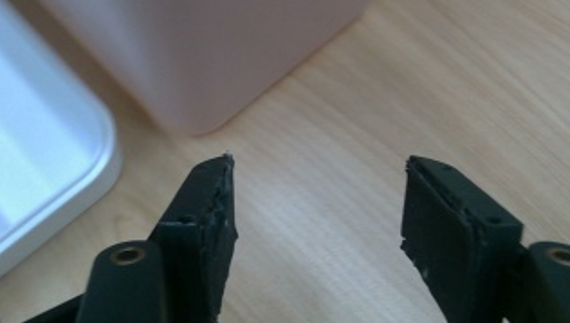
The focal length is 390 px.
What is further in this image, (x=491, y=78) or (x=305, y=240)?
(x=491, y=78)

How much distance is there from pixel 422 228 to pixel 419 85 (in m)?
0.147

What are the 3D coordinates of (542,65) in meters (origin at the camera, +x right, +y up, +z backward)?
(0.153, 0.057, -0.231)

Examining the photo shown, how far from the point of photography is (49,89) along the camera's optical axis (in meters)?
0.204

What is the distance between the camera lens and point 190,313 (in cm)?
7.5

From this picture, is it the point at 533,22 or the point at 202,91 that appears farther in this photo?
the point at 533,22

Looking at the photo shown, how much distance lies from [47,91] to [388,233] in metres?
0.188

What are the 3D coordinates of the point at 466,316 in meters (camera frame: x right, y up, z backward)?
(0.035, -0.030, -0.076)

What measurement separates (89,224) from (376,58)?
0.174m

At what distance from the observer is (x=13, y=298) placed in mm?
167

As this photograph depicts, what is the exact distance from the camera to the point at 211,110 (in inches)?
7.30

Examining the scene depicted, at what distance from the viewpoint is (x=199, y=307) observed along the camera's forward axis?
75 mm

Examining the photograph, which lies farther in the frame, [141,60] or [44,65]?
[44,65]

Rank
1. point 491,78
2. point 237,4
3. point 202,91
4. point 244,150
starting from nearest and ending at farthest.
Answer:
1. point 237,4
2. point 202,91
3. point 244,150
4. point 491,78

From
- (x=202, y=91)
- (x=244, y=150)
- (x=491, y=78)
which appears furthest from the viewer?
(x=491, y=78)

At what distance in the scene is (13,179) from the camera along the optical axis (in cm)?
18.4

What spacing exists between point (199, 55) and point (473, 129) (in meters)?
0.151

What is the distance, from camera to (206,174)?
0.311ft

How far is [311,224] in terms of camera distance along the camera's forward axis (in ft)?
0.616

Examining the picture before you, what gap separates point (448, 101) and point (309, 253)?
116mm

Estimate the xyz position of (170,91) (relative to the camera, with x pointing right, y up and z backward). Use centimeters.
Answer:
(-4.7, 2.9, -16.2)

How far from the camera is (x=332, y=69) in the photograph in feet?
0.726

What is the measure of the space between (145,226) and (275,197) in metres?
0.062
